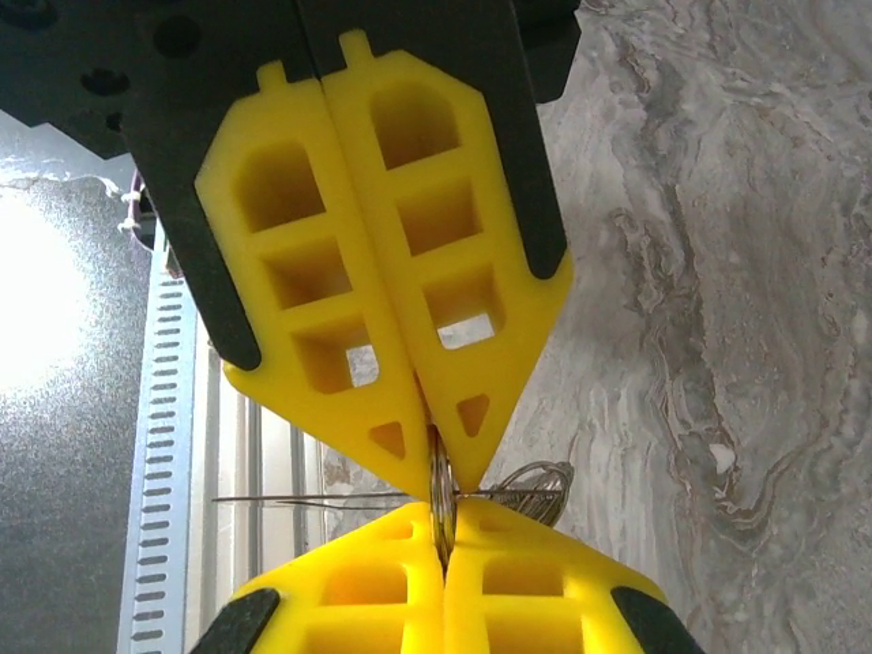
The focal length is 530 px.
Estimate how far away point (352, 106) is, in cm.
6.7
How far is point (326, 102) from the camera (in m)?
0.07
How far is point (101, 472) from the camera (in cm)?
36.8
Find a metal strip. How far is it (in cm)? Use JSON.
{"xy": [156, 559], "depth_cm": 34.7}
